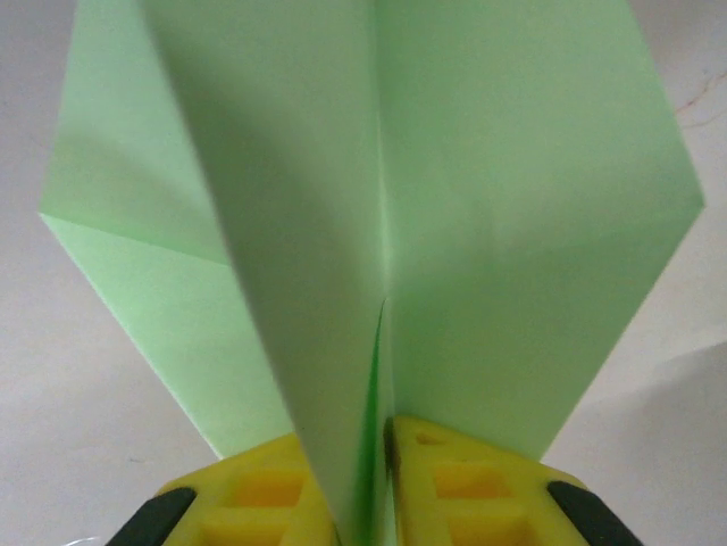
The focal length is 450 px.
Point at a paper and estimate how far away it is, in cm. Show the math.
Location: (456, 209)
Edge pixels: (84, 272), (659, 272)
Span in pixels = 659 − 84 = 575 px
True span ≈ 11.7 cm
Depth = focal length × true span ÷ span in pixels = 450 × 11.7 ÷ 575 = 9.2 cm
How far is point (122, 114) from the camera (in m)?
0.08
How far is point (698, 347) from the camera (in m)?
0.10
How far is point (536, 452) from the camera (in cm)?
10.4
